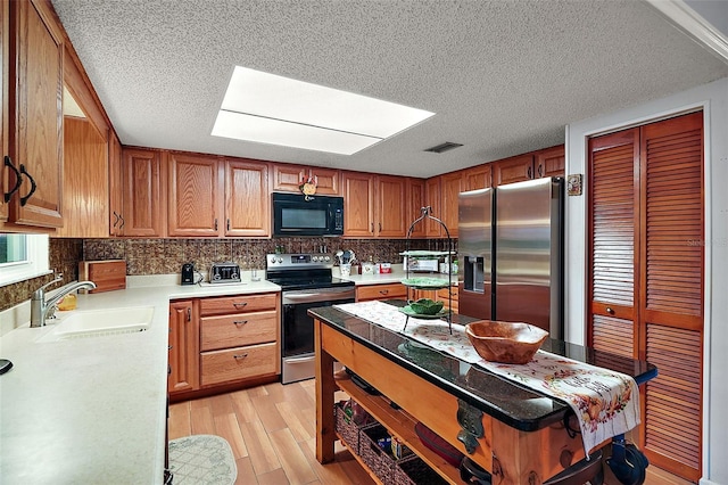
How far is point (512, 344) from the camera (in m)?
1.19
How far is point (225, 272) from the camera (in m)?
3.38
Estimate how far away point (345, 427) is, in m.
1.99
